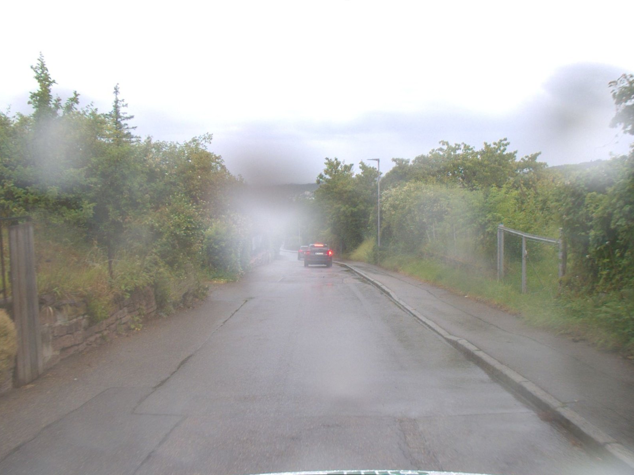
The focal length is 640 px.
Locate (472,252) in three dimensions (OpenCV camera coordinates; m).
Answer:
(4.90, 0.45, 19.98)

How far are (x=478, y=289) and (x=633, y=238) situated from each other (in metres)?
7.84

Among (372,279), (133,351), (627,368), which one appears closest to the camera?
(627,368)

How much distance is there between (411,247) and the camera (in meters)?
29.8

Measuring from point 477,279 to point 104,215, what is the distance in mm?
9502

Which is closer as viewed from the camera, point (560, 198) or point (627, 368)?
point (627, 368)

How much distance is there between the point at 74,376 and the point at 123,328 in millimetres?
2681

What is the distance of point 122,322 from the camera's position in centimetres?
1007

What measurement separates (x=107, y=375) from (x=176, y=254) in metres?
6.00

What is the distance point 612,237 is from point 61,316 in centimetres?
762

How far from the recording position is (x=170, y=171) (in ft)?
51.5

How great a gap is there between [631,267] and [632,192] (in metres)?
1.64

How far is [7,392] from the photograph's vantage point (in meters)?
6.37

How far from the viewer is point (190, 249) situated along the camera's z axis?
1448 centimetres

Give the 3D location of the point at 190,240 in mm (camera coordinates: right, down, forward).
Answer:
(-2676, 60, 13625)

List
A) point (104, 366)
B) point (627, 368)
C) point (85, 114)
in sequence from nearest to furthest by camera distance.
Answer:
point (627, 368)
point (104, 366)
point (85, 114)

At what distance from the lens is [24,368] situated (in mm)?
6789

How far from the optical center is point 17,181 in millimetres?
13126

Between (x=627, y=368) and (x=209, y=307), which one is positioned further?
(x=209, y=307)

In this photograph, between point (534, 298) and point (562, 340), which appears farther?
point (534, 298)

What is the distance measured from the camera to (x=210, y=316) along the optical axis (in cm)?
1316

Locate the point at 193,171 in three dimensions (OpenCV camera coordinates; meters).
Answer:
(-2.89, -1.49, 15.18)

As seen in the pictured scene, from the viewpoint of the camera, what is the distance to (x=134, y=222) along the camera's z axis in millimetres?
14091
